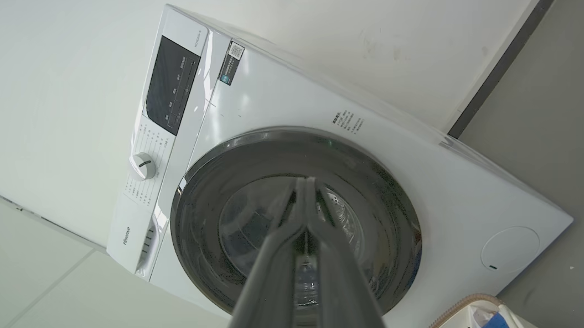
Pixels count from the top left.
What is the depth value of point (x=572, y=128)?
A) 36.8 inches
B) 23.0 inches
B)
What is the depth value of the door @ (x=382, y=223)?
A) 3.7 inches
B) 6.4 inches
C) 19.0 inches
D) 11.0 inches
C)
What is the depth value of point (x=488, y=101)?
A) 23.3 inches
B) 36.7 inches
B)
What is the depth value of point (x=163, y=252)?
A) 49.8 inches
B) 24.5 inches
B)
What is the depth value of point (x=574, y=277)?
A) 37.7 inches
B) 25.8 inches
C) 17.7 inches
C)
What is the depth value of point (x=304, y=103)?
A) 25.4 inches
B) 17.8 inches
B)
